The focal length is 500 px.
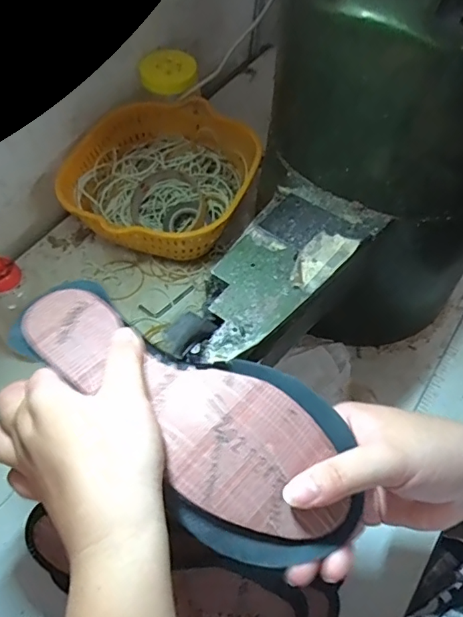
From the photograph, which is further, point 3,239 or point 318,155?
point 3,239

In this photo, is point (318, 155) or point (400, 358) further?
point (400, 358)

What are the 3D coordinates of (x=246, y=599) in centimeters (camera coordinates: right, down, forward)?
(1.1, 20.9, 35.7)

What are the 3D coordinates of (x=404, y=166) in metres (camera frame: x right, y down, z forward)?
(0.119, -0.097, 0.340)

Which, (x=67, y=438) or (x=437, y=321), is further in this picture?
(x=437, y=321)

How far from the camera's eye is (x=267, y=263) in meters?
0.346

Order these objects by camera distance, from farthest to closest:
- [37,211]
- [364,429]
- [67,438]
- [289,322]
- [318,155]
[37,211] → [318,155] → [289,322] → [364,429] → [67,438]

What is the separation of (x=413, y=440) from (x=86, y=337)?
0.203 m

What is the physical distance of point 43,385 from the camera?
10.86 inches

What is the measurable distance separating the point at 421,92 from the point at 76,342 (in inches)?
10.25

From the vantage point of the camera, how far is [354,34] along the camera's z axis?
290 mm

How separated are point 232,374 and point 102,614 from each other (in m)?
0.133

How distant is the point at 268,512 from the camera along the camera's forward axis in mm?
265

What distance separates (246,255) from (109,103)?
0.357 meters

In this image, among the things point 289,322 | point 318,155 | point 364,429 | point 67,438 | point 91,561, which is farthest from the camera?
point 318,155

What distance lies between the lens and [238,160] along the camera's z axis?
60.4 cm

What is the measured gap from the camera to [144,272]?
566 millimetres

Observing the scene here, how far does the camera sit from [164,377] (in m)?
0.289

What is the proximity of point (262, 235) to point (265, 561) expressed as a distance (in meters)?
0.212

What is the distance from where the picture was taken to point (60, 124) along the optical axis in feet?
1.859

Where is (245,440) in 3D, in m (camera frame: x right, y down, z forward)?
(0.008, 0.073, 0.272)

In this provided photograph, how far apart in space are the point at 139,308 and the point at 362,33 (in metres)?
0.348

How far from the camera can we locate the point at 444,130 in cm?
31.5
